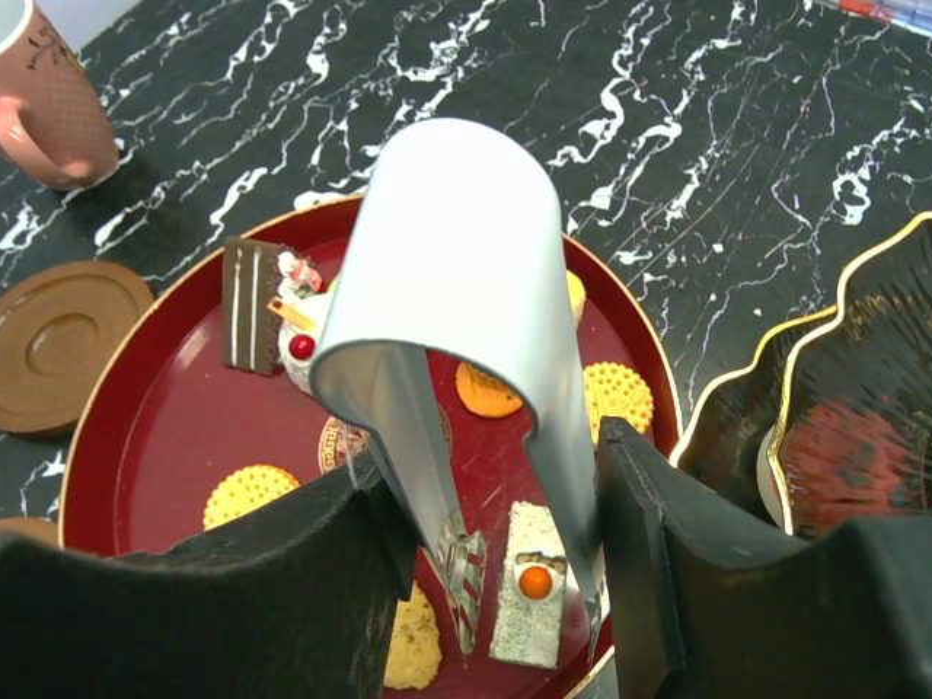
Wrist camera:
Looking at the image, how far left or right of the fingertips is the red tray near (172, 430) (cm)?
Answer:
19.0 centimeters left
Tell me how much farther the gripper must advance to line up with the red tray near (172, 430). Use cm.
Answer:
10.6 centimeters
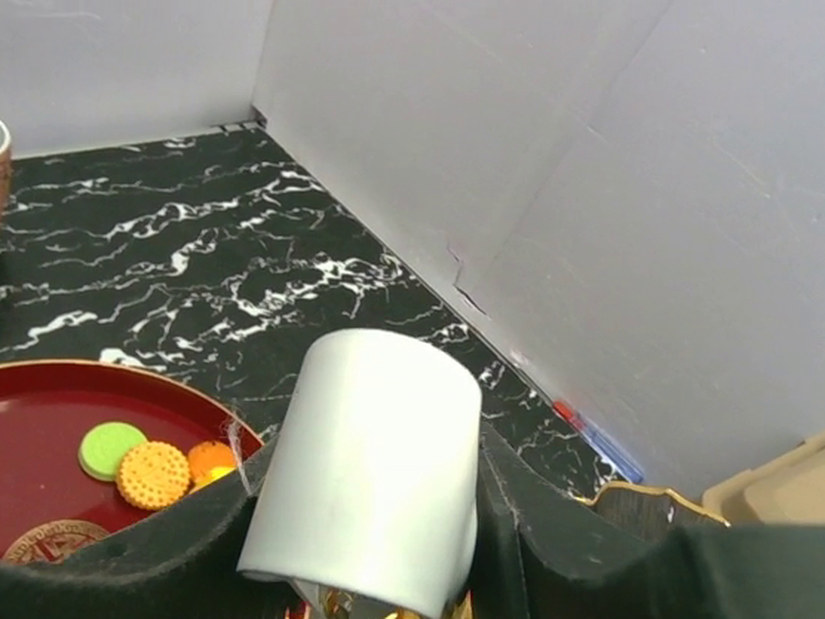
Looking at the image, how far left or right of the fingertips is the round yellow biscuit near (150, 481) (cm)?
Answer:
17.3 centimeters left
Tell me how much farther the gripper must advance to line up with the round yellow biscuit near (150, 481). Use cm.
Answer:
13.5 centimeters
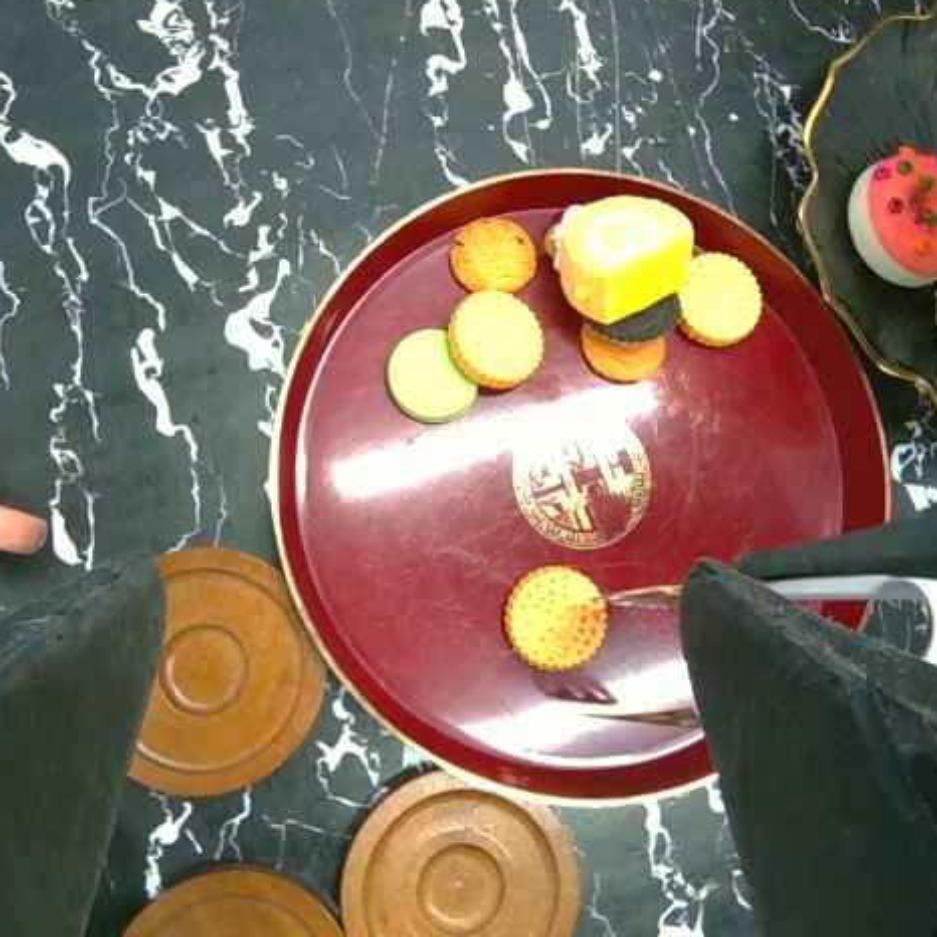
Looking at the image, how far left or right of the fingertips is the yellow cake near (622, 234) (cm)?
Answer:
9.0 centimeters right
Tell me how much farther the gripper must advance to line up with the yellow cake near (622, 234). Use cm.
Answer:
25.7 centimeters
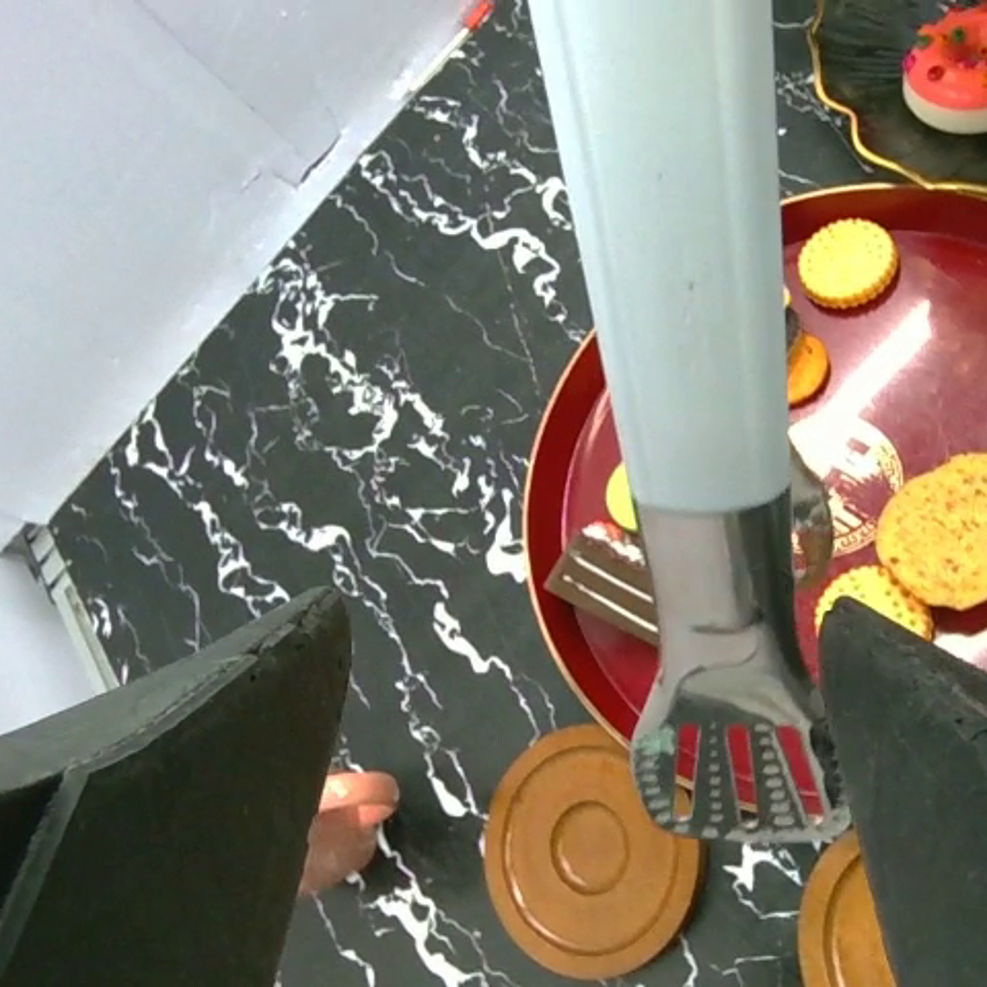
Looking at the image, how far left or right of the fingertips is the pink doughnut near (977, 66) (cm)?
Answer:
18.4 centimeters right
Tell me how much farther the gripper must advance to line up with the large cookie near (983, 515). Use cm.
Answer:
14.5 centimeters
